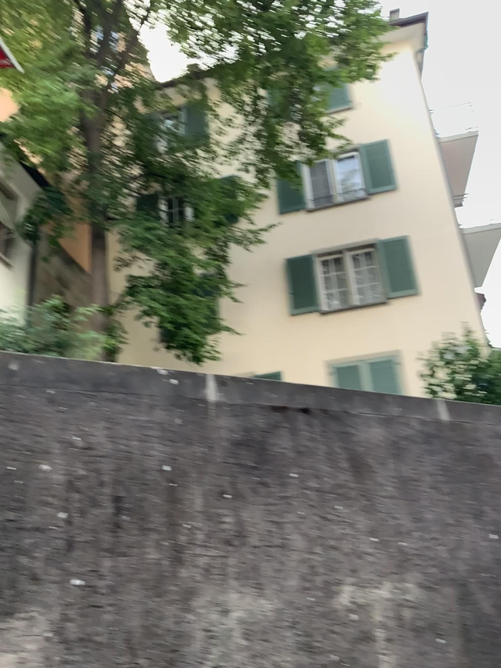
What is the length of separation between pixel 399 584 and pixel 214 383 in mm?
1405

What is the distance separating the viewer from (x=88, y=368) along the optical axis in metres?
2.48

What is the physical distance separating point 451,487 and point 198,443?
1720 millimetres

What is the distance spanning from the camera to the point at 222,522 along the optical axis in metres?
2.51

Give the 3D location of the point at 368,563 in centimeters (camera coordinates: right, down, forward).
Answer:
(59, 117, 283)

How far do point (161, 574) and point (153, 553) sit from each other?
86 millimetres

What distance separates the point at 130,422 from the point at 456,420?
2303mm

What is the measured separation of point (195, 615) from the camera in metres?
2.26

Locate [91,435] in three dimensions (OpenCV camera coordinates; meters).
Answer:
(-0.68, 0.44, 2.36)

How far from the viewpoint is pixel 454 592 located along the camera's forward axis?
10.0 feet

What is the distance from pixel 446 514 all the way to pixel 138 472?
1915mm

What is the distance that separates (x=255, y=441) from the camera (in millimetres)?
2809

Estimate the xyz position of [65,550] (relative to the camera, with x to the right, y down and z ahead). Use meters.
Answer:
(-0.70, 0.82, 2.12)

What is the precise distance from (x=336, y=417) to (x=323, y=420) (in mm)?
101

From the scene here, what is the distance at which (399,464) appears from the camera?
3270mm

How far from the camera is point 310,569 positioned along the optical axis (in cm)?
264

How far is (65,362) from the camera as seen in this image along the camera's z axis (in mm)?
2430

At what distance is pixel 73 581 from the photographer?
208 cm
